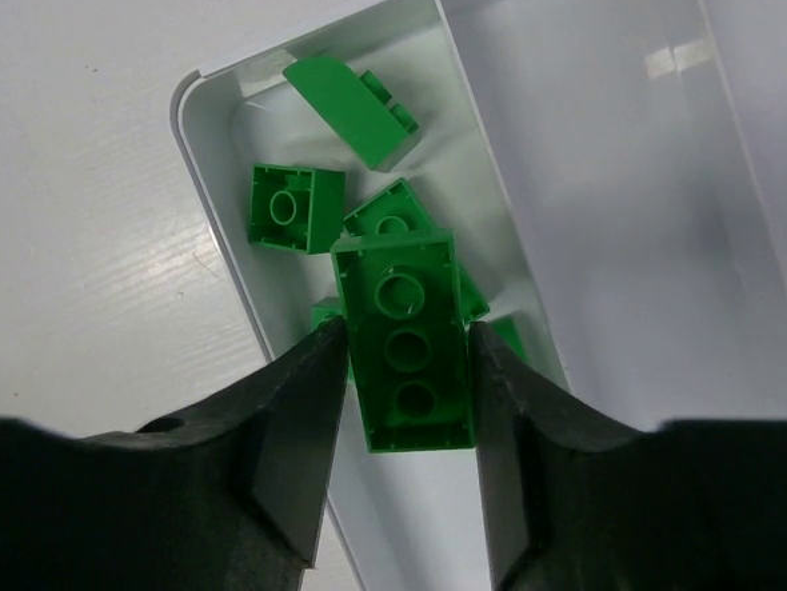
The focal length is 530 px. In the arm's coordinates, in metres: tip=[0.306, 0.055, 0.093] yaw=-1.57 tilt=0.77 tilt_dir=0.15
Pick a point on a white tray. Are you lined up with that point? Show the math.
White tray: pixel (579, 156)
Spot straight below the gripper: (406, 333)
Gap right in the picture ≈ 0.056 m
Gap up in the picture ≈ 0.056 m
Picture right, in the arm's axes = (cos(yaw), sin(yaw)) = (cos(-1.57), sin(-1.57)) = (0.001, -1.000)
Picture up, in the arm's axes = (-sin(yaw), cos(yaw)) = (1.000, 0.001)
Move = gap right × picture right + gap up × picture up = 0.056 × (0.001, -1.000) + 0.056 × (1.000, 0.001) = (0.056, -0.056) m
New position = tip + move = (0.306, 0.055) + (0.056, -0.056) = (0.362, -0.001) m
Distance to move = √(0.056² + (-0.056)²) = 0.079 m
Lined up (within 0.02 m)? 0.079 ≥ 0.02, so no
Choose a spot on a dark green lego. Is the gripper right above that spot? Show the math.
Dark green lego: pixel (398, 280)
Spot straight below the gripper: (406, 333)
Gap right in the picture ≈ 0.000 m
Gap up in the picture ≈ 0.017 m
Picture right, in the arm's axes = (cos(yaw), sin(yaw)) = (cos(-1.57), sin(-1.57)) = (0.001, -1.000)
Picture up, in the arm's axes = (-sin(yaw), cos(yaw)) = (1.000, 0.001)
Move = gap right × picture right + gap up × picture up = 0.000 × (0.001, -1.000) + 0.017 × (1.000, 0.001) = (0.017, 0.000) m
New position = tip + move = (0.306, 0.055) + (0.017, 0.000) = (0.323, 0.055) m
Distance to move = √(0.017² + 0.000²) = 0.017 m
Lined up (within 0.02 m)? 0.017 < 0.02, so yes
